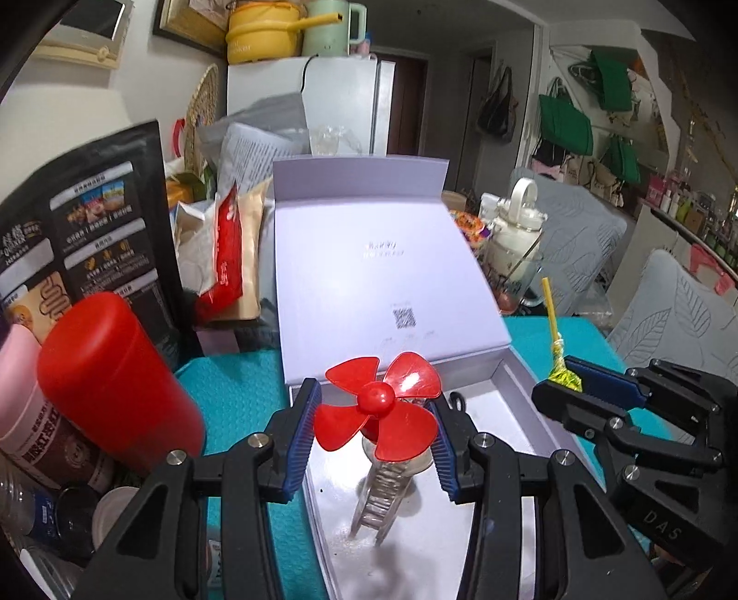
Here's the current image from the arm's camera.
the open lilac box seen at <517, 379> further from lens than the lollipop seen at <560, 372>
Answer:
Yes.
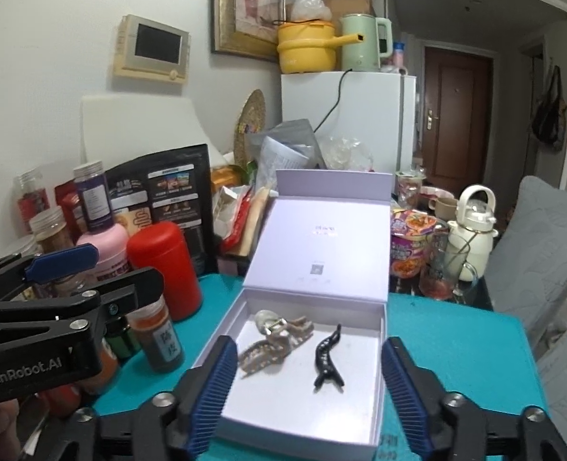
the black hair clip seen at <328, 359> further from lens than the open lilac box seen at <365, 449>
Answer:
Yes.
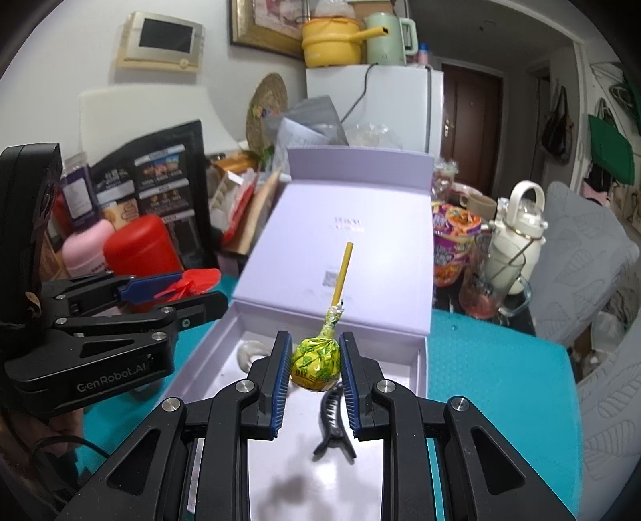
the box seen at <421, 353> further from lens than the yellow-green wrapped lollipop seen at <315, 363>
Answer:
Yes.
